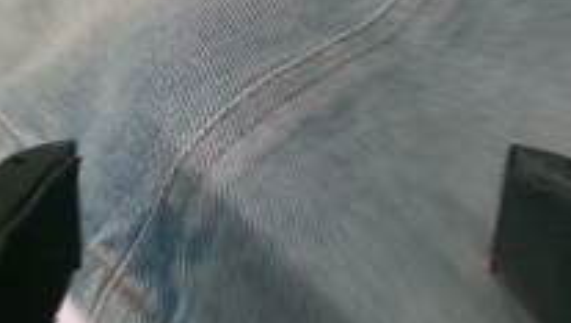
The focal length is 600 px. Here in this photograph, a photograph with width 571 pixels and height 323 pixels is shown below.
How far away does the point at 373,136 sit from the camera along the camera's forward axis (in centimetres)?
13.2

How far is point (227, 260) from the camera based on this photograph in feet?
0.41

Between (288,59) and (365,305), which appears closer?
(365,305)

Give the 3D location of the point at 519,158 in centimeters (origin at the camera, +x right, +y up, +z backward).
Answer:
(3.4, 0.1, -9.2)

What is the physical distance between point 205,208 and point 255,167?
1.4 centimetres

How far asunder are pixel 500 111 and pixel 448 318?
0.05 m

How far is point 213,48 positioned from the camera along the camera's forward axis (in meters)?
0.14

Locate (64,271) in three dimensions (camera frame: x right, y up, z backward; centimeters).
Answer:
(-3.3, -1.7, -8.8)

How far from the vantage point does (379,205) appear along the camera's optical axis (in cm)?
12.6

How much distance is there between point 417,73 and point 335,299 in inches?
2.13

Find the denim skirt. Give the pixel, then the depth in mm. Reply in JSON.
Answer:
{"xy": [415, 51], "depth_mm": 139}

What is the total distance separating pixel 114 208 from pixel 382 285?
0.06 meters

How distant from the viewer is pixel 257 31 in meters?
0.14

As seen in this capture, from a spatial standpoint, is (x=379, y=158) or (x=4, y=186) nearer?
(x=4, y=186)

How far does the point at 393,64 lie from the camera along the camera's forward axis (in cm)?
13.8

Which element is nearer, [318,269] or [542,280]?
[542,280]

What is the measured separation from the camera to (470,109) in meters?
0.13

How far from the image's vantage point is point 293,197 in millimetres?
127
